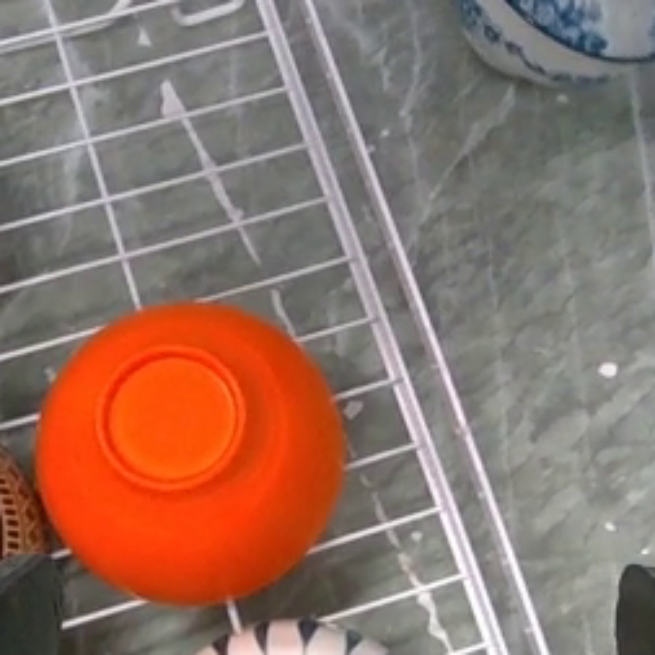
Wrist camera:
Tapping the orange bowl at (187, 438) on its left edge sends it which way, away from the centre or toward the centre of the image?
toward the centre
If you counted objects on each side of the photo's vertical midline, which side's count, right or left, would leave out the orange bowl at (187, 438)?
right
